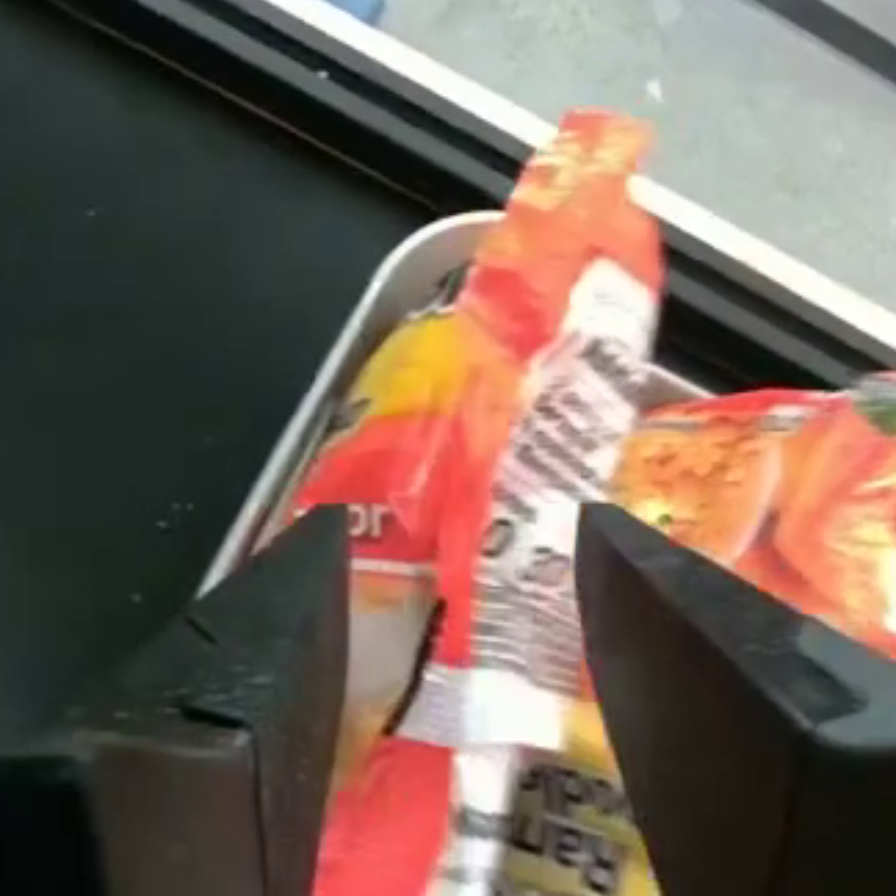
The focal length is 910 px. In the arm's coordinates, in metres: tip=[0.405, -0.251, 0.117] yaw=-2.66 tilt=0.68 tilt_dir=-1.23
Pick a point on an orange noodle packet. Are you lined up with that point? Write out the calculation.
Orange noodle packet: at (540, 504)
Going straight down, the gripper lands at: (485, 551)
Offset right in the picture ≈ 0.005 m
Offset up in the picture ≈ 0.004 m
Picture right, in the arm's axes = (cos(yaw), sin(yaw)) = (cos(-2.66), sin(-2.66)) = (-0.886, -0.463)
Picture up, in the arm's axes = (-sin(yaw), cos(yaw)) = (0.463, -0.886)
Move = offset right × picture right + offset up × picture up = 0.005 × (-0.886, -0.463) + 0.004 × (0.463, -0.886) = (-0.003, -0.006) m
Target = tip + move = (0.405, -0.251) + (-0.003, -0.006) = (0.402, -0.257) m
Length of the move = √((-0.003)² + (-0.006)²) = 0.007 m
Lined up (within 0.02 m)? 0.007 < 0.02, so yes
